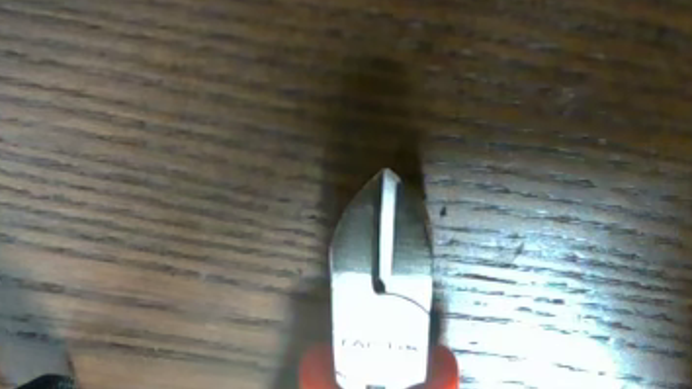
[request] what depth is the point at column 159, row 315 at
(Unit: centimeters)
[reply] 9.4
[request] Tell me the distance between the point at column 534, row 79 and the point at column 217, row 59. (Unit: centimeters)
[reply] 3.7
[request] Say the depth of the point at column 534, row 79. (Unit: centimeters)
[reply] 7.2
